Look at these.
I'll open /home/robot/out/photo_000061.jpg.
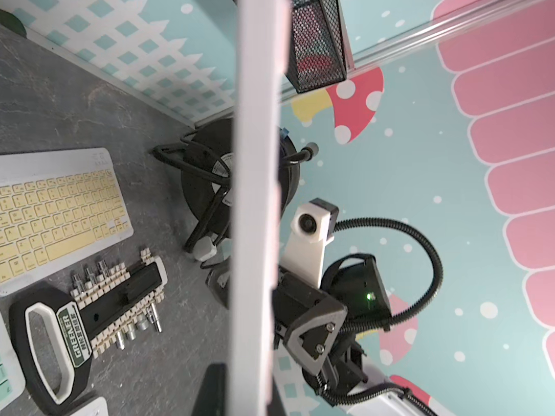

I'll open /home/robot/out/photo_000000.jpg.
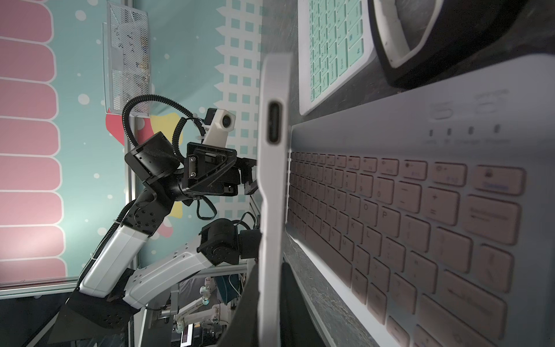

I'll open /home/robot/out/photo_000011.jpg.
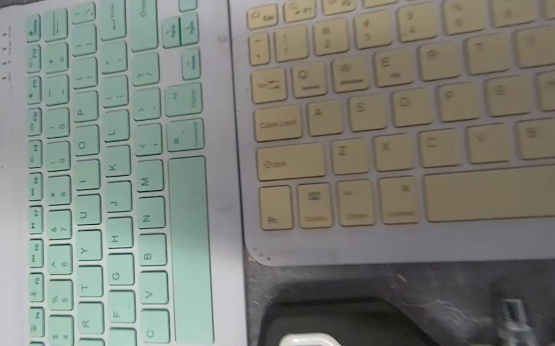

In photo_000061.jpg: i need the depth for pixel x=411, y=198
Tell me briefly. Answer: The z-distance from the camera to pixel x=411, y=198 is 82.8 centimeters.
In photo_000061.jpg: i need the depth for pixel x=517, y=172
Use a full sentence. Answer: Relative to the camera, pixel x=517, y=172 sits at a depth of 77.5 centimeters.
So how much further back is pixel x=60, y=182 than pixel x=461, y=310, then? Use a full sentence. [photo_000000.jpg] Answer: Relative to the camera, pixel x=60, y=182 is deeper than pixel x=461, y=310 by 53.5 centimeters.
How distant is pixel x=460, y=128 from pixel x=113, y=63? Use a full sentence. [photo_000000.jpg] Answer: The real-world distance between pixel x=113, y=63 and pixel x=460, y=128 is approximately 67.4 centimeters.
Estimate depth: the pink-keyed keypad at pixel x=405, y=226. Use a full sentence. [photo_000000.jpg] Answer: The camera is separated from the pink-keyed keypad at pixel x=405, y=226 by 11.3 centimeters.
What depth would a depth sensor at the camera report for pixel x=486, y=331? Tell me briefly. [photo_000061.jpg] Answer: The depth at pixel x=486, y=331 is 77.4 centimeters.
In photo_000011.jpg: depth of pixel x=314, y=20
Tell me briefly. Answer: Judging by eye, pixel x=314, y=20 is 19.2 centimeters from the camera.
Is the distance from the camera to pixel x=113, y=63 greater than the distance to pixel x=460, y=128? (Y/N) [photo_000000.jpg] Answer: Y
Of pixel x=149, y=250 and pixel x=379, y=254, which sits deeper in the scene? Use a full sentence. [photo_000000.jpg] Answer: Between pixel x=149, y=250 and pixel x=379, y=254, the greater distance from the camera belongs to pixel x=149, y=250.
